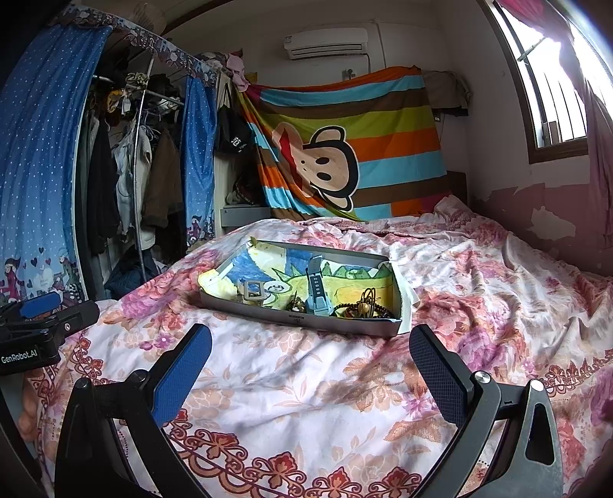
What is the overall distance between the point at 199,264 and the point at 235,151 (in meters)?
1.161

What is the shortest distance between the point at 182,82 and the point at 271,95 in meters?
0.730

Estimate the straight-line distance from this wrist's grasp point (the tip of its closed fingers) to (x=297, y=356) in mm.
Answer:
195

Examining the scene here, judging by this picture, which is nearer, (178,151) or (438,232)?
(178,151)

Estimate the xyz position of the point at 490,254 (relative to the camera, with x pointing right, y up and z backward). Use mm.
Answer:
(786, 19, -788)

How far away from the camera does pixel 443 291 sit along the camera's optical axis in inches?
17.89

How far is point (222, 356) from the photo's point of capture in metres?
0.281

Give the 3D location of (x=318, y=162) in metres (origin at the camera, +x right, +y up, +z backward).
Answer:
(0.082, 0.723, -1.664)

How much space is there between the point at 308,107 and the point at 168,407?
191.0 cm

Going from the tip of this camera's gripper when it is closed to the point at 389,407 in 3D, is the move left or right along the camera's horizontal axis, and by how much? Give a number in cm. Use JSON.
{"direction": "right", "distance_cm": 7.7}

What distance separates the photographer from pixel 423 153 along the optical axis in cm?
153.1

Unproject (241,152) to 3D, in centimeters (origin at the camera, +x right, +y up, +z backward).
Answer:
(-46.4, 74.2, -148.1)

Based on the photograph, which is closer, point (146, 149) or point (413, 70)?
point (146, 149)

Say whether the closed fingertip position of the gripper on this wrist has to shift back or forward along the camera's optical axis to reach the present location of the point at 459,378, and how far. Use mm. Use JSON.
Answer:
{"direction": "back", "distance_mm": 67}

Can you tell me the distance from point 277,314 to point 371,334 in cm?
15.0

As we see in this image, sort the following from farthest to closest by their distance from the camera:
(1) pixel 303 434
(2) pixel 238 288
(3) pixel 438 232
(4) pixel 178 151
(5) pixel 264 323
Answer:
(3) pixel 438 232 → (4) pixel 178 151 → (2) pixel 238 288 → (5) pixel 264 323 → (1) pixel 303 434

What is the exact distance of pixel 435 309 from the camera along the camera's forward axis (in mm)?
365

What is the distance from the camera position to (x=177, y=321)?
32.6 cm

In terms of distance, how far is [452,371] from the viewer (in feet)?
0.221

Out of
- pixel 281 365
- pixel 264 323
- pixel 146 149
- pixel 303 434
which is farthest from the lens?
pixel 146 149

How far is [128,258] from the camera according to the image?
1.061m

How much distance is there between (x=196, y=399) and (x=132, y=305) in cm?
28.9

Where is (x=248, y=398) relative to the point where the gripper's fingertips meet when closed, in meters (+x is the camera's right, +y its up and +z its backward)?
(-0.058, -0.098, -0.062)

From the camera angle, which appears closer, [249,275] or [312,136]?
[249,275]

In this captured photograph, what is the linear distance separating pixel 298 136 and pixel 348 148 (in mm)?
380

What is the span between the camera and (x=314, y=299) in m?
0.355

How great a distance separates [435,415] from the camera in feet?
0.558
